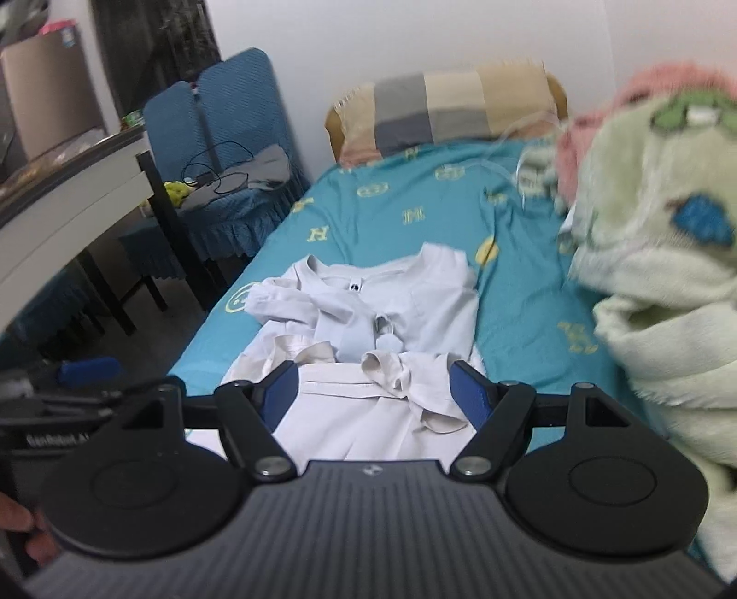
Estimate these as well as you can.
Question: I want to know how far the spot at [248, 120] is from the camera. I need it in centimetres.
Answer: 123.9 centimetres

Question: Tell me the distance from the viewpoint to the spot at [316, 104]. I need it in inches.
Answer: 47.6 inches

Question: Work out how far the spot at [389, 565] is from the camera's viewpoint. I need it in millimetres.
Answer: 33 millimetres

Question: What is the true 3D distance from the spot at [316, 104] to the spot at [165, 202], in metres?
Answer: 0.727 metres

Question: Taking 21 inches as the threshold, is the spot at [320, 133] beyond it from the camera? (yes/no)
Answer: yes

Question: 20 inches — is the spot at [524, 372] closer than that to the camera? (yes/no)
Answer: yes

